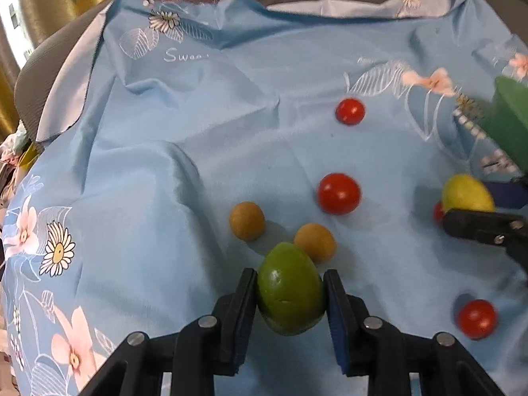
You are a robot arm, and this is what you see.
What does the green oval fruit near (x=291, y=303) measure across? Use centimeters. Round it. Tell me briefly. roughly 3 cm
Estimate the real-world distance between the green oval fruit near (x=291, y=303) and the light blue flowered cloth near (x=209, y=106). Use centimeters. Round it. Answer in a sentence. The distance is about 19 cm.
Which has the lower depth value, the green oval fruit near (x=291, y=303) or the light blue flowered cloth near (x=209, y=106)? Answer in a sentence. The green oval fruit is in front.
